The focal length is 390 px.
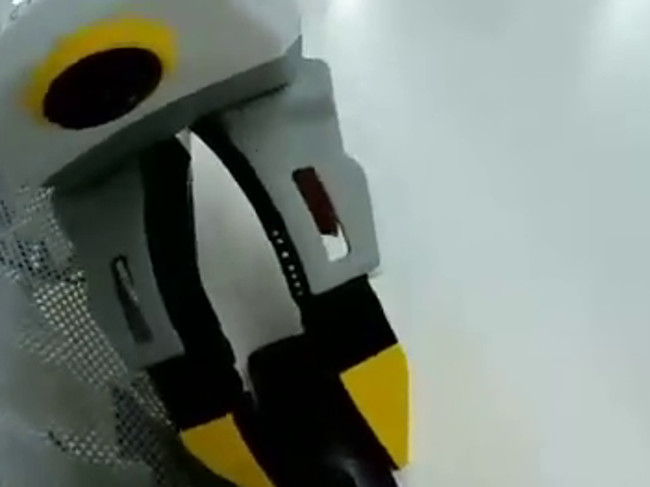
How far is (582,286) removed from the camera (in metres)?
0.154

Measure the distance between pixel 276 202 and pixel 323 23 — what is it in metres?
0.400

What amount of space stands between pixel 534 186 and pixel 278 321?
0.156 meters

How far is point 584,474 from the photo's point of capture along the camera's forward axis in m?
0.104

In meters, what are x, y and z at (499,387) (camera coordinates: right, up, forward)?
(0.068, -0.056, 0.136)

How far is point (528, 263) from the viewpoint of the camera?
0.168m

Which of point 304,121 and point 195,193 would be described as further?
point 195,193

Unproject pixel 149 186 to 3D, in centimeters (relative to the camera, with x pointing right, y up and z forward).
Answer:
(-5.1, 1.9, 10.5)

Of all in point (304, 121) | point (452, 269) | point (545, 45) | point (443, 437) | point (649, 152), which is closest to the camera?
point (304, 121)

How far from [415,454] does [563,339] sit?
8.1 centimetres

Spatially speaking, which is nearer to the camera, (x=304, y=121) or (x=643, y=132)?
(x=304, y=121)

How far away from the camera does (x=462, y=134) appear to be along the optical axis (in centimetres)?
23.5

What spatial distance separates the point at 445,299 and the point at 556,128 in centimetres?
16.1

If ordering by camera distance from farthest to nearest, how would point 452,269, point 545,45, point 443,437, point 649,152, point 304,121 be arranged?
point 545,45, point 649,152, point 452,269, point 443,437, point 304,121

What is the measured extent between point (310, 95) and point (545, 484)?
0.504 ft

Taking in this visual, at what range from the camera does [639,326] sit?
135mm

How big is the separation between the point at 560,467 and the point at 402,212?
5.66 inches

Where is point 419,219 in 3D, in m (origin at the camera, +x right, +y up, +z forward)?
(0.048, 0.013, 0.197)

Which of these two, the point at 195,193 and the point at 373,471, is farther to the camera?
the point at 195,193

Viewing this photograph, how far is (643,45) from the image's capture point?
325 millimetres

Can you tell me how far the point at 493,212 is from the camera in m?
0.191

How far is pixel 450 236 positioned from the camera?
0.612 feet

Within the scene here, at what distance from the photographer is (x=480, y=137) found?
231 mm
